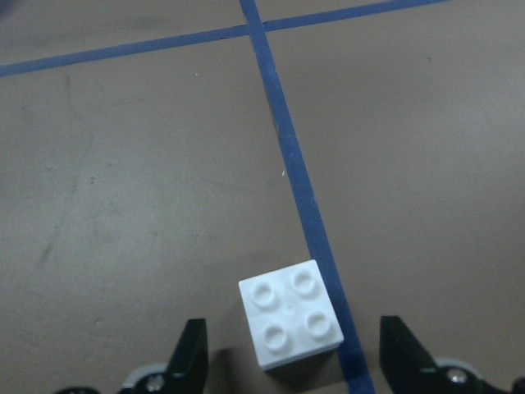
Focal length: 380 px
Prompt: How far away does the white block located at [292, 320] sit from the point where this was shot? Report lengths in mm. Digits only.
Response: 140

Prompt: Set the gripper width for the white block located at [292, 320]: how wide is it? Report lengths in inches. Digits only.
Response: 1.2

